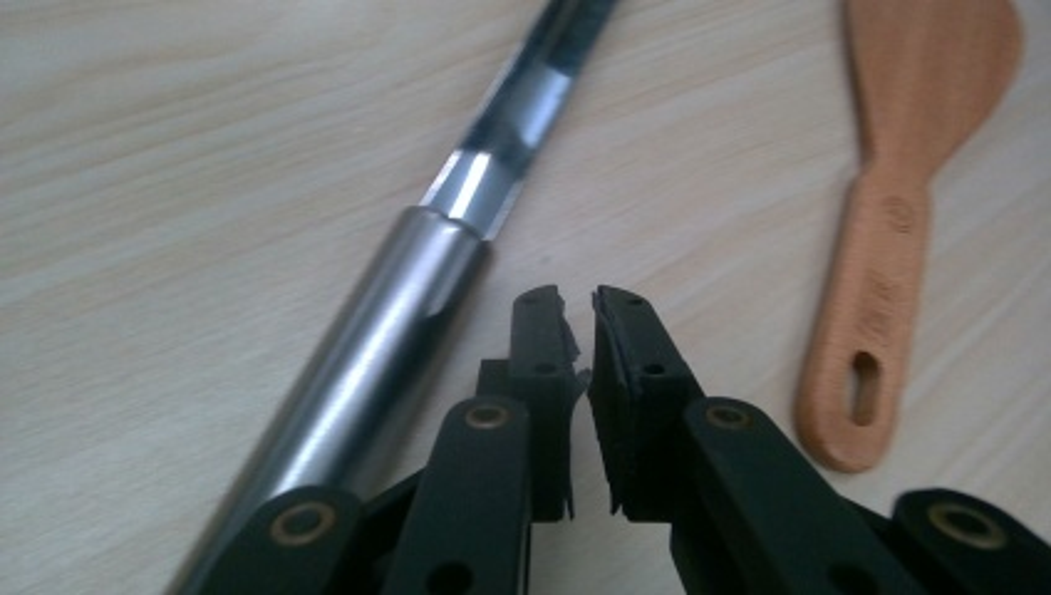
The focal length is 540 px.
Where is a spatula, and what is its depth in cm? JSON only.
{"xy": [935, 48], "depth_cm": 19.9}
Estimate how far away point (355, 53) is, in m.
0.140
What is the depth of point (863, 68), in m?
0.184
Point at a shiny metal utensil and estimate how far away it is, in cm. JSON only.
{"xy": [323, 449], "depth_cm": 10.2}
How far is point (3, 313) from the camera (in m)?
0.101
